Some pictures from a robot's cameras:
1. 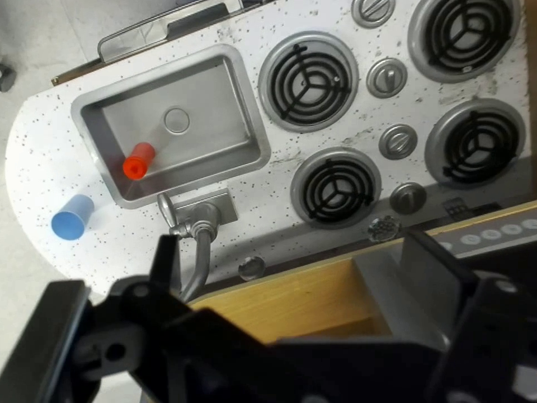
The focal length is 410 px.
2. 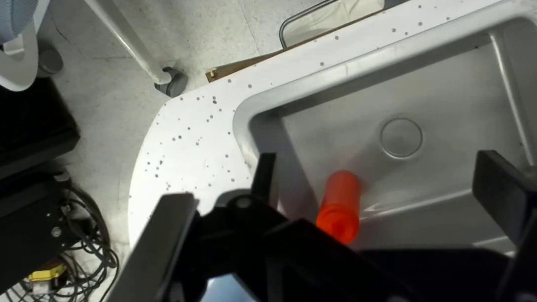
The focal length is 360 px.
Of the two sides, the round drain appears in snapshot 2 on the right.
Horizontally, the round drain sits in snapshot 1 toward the left.
